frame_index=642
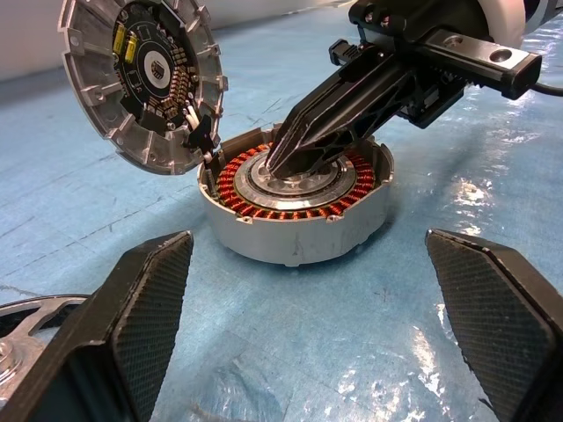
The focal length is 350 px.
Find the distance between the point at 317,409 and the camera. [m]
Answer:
0.108 m.
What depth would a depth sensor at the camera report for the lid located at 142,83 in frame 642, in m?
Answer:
0.146 m.
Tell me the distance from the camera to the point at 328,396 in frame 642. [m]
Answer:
0.111 m.
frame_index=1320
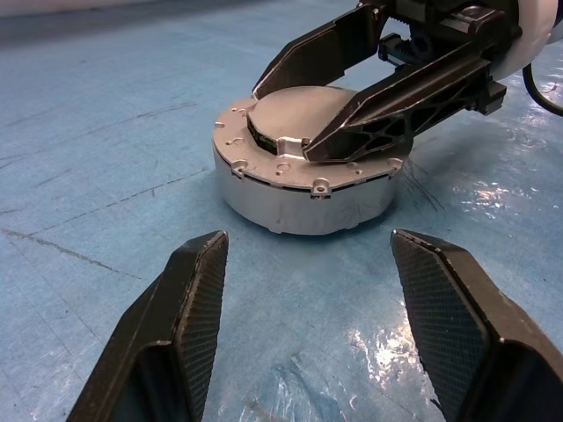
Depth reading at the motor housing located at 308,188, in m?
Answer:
0.137 m.
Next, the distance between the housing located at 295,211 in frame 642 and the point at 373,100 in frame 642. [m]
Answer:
0.058 m.
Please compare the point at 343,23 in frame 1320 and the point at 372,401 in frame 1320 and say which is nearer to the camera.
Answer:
The point at 372,401 in frame 1320.
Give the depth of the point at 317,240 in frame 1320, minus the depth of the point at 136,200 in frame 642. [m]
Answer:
-0.054 m.
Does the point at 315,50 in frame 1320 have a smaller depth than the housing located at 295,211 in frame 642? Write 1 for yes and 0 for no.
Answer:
0
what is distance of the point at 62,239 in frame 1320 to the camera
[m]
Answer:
0.157 m.
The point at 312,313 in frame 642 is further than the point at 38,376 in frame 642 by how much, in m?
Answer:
0.083 m.
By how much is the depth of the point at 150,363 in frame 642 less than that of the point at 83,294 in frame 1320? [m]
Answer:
0.061 m.
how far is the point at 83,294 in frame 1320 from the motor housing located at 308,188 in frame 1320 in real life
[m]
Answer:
0.098 m.
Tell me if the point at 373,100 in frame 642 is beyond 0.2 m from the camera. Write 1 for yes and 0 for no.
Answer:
0
